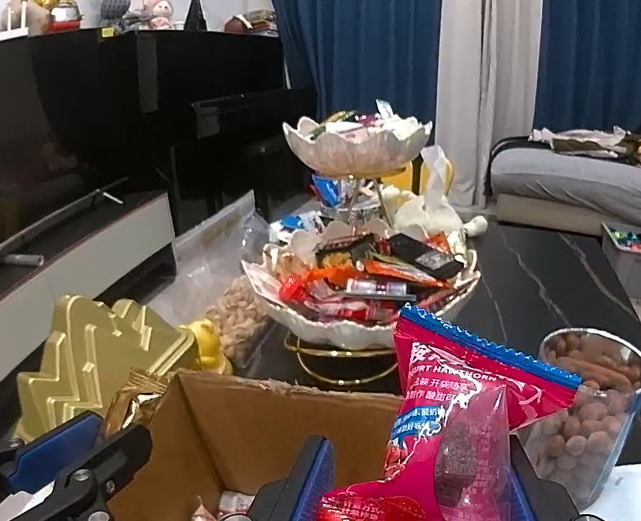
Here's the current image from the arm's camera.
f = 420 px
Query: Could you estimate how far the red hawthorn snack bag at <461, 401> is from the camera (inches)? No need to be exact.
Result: 4
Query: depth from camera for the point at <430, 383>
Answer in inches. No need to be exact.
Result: 4
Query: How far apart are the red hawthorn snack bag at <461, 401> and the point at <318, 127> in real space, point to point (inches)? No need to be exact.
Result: 21
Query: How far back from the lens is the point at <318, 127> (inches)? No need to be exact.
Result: 23
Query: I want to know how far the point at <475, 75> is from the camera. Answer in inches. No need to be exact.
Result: 86
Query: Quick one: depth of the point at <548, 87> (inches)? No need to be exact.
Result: 83
